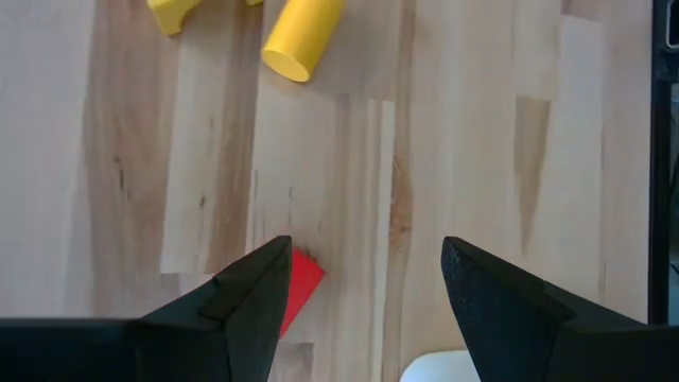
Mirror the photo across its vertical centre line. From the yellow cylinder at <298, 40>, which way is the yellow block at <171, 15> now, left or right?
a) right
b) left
a)

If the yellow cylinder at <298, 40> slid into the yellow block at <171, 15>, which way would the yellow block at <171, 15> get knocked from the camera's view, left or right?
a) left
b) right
a)

